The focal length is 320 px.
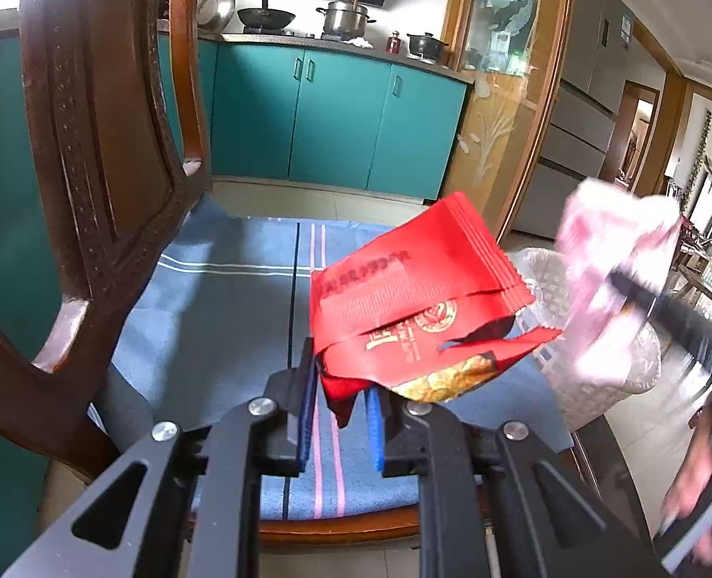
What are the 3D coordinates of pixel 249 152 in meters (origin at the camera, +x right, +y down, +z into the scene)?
(-0.529, -0.680, 1.417)

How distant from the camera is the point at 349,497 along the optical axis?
174 millimetres

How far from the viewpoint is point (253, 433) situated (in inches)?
2.64

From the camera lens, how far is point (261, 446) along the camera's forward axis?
2.63 inches

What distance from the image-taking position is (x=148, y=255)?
0.225 m

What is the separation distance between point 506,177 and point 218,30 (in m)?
1.561

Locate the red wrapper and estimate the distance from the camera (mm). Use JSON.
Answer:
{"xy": [413, 297], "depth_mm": 91}

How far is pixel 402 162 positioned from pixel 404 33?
2.949 feet

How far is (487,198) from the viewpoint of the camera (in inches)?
49.79

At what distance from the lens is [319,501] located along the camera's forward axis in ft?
0.549

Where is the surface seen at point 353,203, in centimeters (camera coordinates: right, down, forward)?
(-1.3, -43.1, 157.0)

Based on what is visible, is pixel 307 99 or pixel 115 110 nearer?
pixel 115 110

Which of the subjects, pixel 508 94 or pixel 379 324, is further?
pixel 508 94

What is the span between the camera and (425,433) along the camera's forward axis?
7.1cm

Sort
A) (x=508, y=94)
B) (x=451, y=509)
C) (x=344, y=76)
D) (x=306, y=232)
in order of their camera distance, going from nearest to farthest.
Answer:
(x=451, y=509) < (x=306, y=232) < (x=508, y=94) < (x=344, y=76)

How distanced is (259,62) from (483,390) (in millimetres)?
1524

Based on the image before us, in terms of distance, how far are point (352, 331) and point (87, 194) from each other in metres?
0.187

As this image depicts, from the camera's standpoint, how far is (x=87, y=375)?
134 millimetres
